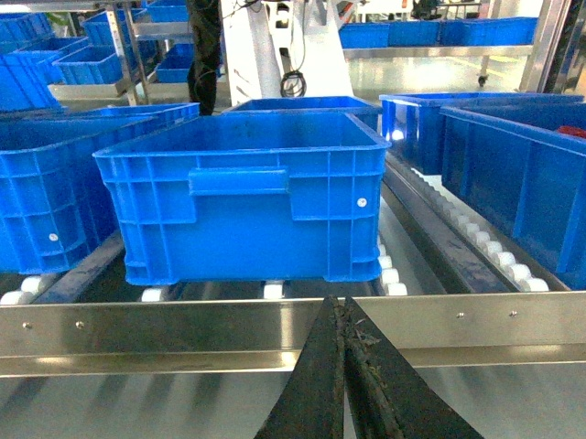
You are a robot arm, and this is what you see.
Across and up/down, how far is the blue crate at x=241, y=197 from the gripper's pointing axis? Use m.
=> Left by 0.077 meters, down by 0.099 meters
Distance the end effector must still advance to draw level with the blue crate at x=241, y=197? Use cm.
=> 28.4 centimeters
